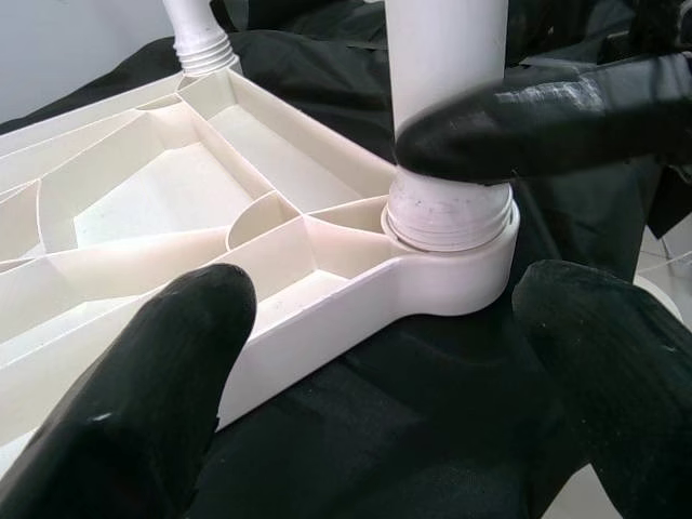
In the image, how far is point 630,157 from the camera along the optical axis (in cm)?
9.5

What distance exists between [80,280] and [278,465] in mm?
97

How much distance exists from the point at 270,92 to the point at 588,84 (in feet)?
0.83

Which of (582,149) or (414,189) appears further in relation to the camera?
(414,189)

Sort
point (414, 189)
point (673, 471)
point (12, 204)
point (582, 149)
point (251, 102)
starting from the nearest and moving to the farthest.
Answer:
point (673, 471)
point (582, 149)
point (414, 189)
point (12, 204)
point (251, 102)

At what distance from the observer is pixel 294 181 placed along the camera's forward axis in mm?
202

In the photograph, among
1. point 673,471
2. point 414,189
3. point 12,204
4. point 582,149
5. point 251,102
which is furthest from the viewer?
point 251,102

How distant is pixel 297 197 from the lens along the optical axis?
193mm

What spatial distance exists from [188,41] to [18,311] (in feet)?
0.60

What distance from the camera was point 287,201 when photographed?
0.484 feet

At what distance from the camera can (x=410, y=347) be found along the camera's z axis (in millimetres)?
132

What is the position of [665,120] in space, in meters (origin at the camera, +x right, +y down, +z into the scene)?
(0.062, -0.028, 0.087)

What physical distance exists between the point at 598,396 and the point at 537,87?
60mm

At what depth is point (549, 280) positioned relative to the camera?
0.09 m

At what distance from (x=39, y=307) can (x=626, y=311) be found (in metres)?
0.17

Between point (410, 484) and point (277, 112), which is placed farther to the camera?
point (277, 112)

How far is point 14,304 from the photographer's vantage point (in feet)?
0.48

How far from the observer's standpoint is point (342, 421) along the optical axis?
120mm

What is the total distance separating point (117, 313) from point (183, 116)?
15.1 cm

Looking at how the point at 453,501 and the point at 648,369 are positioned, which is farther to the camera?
the point at 453,501

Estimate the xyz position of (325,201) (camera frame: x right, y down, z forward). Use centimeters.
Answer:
(-1.1, -2.5, 18.7)

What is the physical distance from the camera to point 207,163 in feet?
0.75

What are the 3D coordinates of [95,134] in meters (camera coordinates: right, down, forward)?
(-0.135, -0.067, 0.233)
